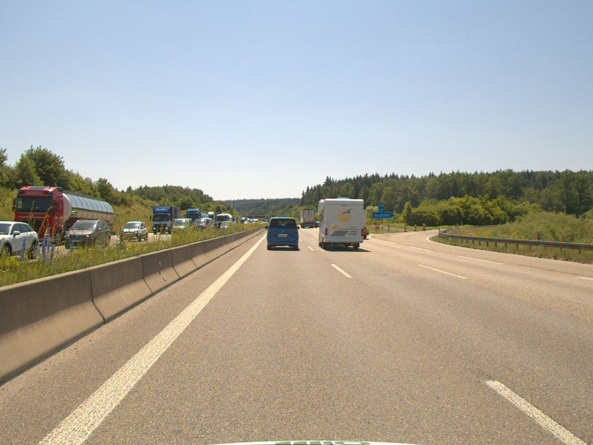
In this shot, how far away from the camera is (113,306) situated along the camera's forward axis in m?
9.68

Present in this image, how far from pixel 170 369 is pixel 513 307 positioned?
23.7 ft

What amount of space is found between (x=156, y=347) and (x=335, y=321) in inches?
124

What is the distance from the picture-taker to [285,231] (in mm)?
33676

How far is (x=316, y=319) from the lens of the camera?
31.8 ft

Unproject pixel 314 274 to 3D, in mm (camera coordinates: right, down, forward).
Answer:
(540, 1514, 18258)

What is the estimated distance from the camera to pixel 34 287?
270 inches

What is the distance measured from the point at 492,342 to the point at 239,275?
1051 cm

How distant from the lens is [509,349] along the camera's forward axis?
24.4ft

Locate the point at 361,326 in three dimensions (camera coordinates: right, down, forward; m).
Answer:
(0.97, 1.49, 9.01)

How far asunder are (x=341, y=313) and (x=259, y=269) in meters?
9.90

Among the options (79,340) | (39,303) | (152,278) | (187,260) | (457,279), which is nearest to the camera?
(39,303)

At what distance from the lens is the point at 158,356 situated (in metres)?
6.93

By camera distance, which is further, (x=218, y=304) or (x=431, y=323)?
(x=218, y=304)

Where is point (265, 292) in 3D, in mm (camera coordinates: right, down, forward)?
(-695, 1494, 13428)

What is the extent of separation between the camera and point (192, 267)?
18.7 m

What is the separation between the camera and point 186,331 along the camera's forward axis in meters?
8.50

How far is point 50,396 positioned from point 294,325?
439 centimetres

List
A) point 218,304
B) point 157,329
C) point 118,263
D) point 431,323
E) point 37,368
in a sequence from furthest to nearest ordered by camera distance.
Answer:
1. point 218,304
2. point 118,263
3. point 431,323
4. point 157,329
5. point 37,368

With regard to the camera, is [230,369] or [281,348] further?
[281,348]

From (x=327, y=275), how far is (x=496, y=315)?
7996mm

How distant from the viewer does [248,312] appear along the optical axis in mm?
10421

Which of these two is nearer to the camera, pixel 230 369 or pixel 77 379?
pixel 77 379
